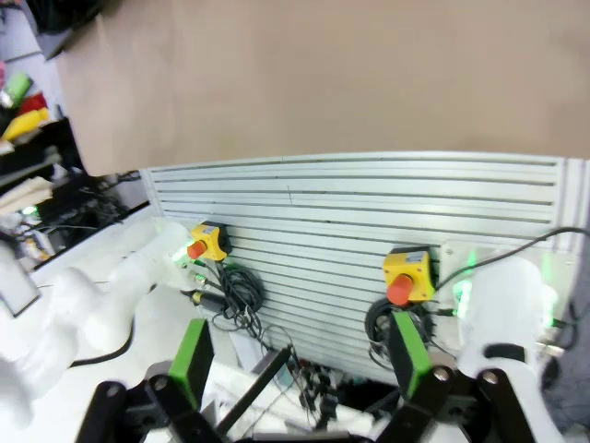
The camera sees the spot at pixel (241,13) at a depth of 37.4 cm.
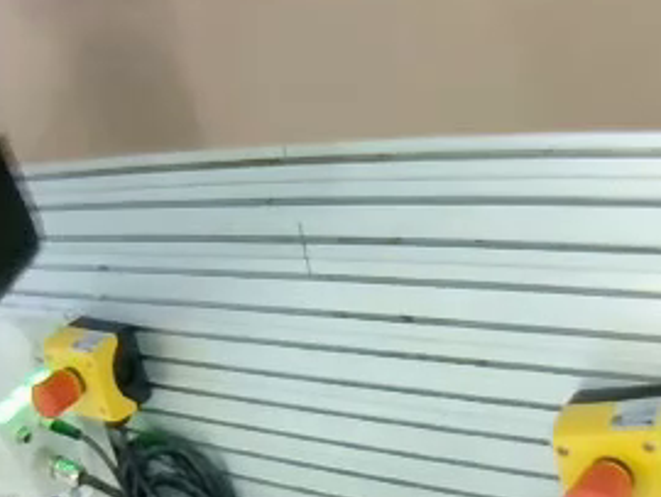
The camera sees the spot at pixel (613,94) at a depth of 35.9 cm.
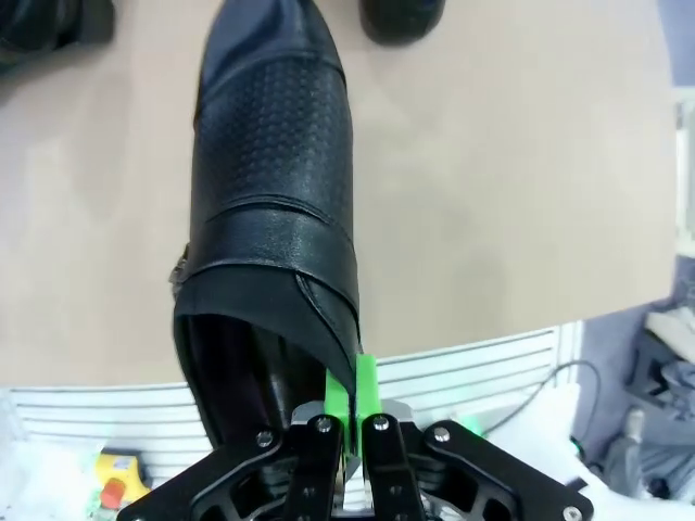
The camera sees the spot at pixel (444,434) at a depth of 10.0 cm.
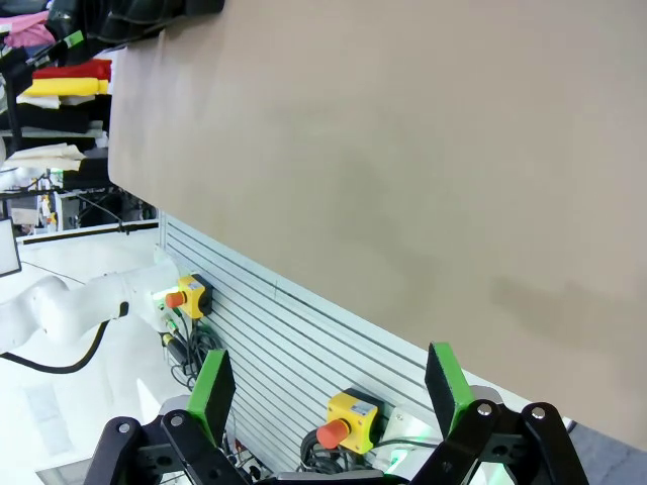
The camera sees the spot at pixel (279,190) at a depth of 43.1 cm.
